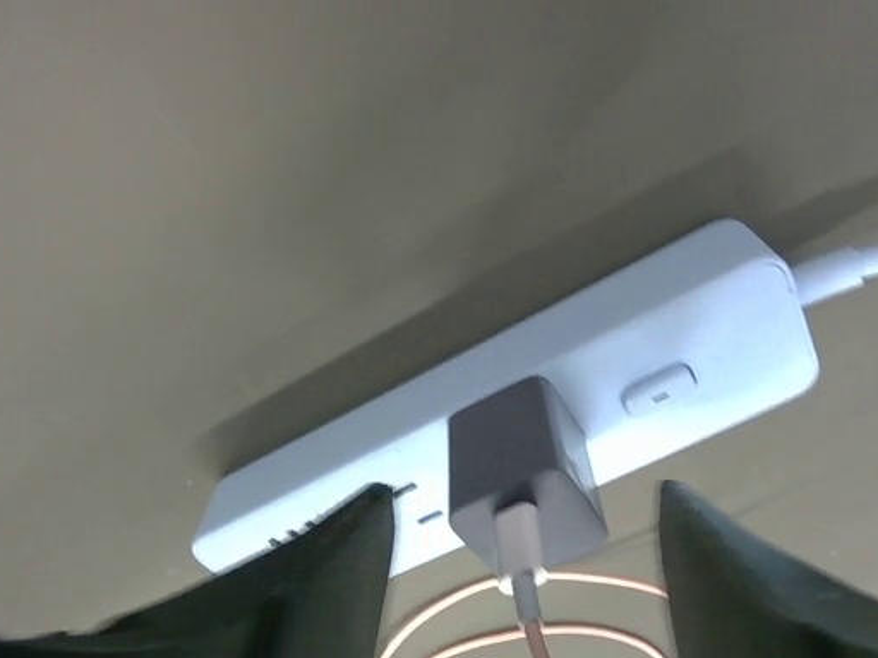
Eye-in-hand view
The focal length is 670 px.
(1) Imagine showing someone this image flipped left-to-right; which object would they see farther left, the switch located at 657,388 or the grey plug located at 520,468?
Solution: the switch
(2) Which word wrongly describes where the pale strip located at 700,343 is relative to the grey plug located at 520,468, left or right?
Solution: left
